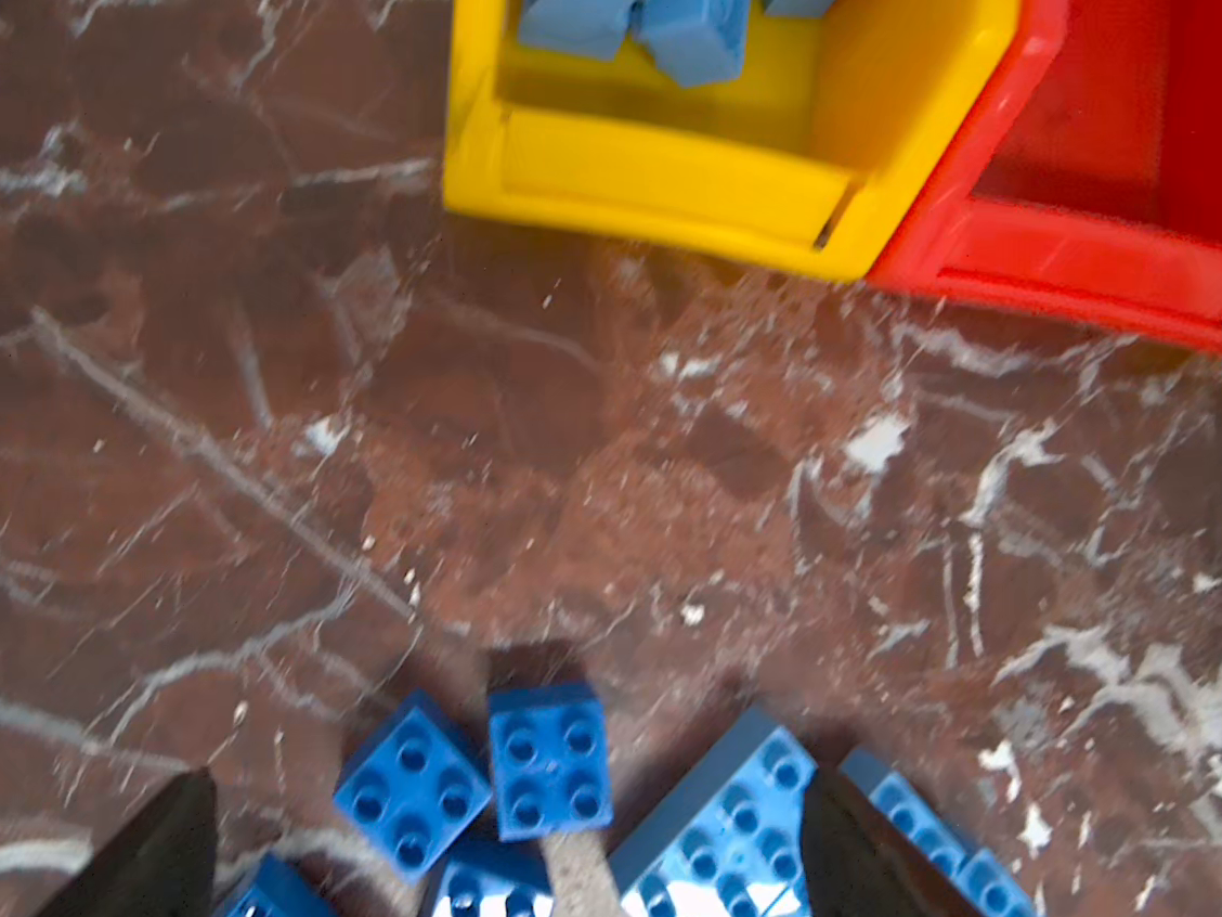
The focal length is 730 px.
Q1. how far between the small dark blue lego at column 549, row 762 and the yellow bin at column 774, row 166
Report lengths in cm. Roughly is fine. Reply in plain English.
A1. A string stretched from the small dark blue lego at column 549, row 762 to the yellow bin at column 774, row 166 would measure 16 cm.

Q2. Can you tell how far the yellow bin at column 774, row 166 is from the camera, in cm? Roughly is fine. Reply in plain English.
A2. The camera is separated from the yellow bin at column 774, row 166 by 19 cm.

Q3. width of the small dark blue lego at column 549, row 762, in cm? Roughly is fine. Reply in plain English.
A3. The physical width of the small dark blue lego at column 549, row 762 comes out to 3 cm.

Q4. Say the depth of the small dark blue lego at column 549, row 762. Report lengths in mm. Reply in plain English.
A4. Along the camera's viewing axis, the small dark blue lego at column 549, row 762 is 201 mm out.

